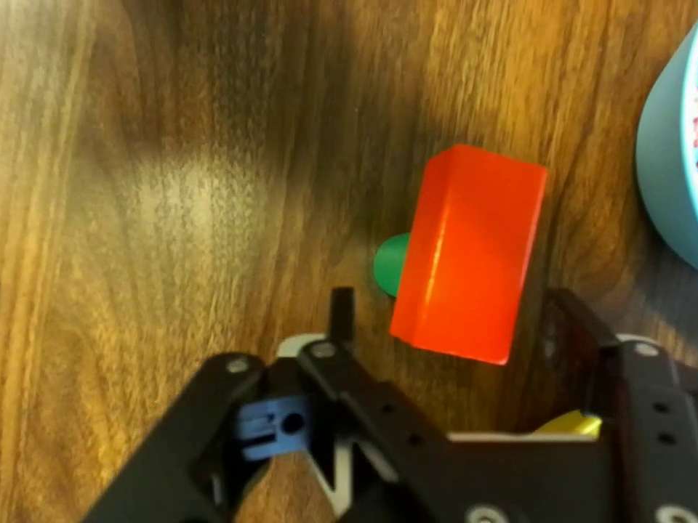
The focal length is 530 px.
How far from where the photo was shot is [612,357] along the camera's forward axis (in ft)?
0.412

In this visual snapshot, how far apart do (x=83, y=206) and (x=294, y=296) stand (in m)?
0.093

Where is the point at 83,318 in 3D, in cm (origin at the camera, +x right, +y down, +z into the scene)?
(-10.9, 2.3, 21.8)

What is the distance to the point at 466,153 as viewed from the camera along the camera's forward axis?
153mm

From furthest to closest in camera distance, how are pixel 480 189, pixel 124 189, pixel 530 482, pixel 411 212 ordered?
pixel 411 212
pixel 124 189
pixel 480 189
pixel 530 482

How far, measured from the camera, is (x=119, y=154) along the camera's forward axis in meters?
0.220

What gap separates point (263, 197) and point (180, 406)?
13.9cm

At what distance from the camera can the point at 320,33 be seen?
0.233 metres

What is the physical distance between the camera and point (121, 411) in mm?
221

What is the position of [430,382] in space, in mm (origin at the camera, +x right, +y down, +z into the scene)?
(37, 55, 244)

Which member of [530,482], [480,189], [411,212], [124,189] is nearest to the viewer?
[530,482]

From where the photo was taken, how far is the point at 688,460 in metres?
0.082

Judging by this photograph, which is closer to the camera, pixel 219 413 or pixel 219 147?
pixel 219 413

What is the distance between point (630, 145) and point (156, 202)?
22.2 cm

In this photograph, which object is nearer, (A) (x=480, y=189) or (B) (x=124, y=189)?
(A) (x=480, y=189)

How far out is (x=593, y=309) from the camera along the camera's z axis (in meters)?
0.258

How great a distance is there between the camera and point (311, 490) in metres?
0.235

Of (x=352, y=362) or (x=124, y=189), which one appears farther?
(x=124, y=189)

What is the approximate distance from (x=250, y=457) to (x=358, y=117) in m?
0.163

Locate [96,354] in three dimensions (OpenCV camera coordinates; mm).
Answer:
(-104, 38, 219)

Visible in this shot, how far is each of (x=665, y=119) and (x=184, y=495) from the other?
0.220 m

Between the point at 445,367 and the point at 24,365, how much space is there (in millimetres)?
177

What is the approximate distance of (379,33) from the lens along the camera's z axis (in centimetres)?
23.8
